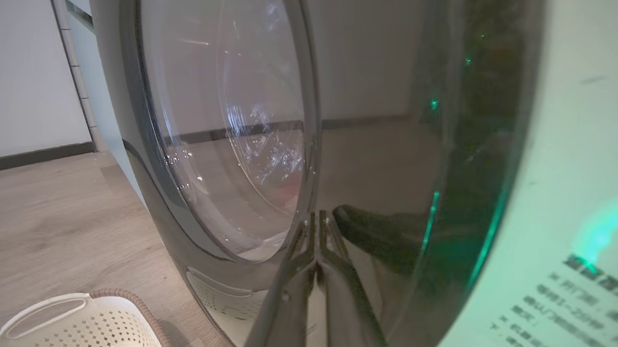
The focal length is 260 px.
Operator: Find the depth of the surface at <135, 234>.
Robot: 718 mm
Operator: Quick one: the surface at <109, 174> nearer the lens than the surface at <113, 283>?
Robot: No
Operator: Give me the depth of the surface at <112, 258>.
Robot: 643 mm
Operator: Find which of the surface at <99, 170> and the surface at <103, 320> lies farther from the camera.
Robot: The surface at <99, 170>
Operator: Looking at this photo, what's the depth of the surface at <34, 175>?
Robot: 837 mm
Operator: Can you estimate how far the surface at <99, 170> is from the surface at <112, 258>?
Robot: 445 mm
